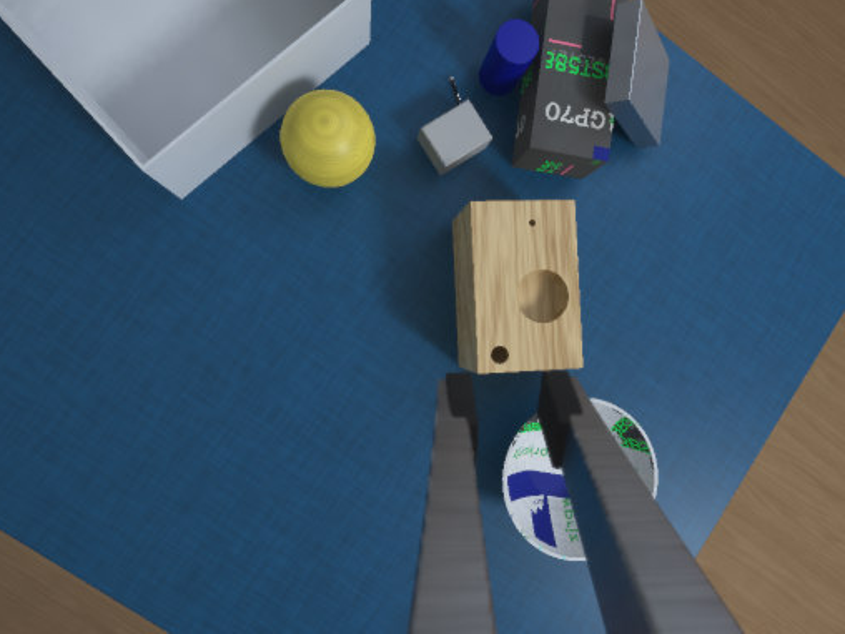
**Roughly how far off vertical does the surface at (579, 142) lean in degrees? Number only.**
90

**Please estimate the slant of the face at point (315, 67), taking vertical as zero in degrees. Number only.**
0

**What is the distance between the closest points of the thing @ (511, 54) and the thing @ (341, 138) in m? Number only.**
0.10

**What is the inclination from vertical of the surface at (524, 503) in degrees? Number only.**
39

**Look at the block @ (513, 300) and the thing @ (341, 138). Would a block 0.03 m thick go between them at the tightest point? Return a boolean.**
true

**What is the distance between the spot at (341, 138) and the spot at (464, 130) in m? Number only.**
0.10

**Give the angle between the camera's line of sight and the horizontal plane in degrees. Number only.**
83

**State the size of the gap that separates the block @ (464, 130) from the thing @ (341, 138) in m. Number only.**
0.04

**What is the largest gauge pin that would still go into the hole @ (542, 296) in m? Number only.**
0.04

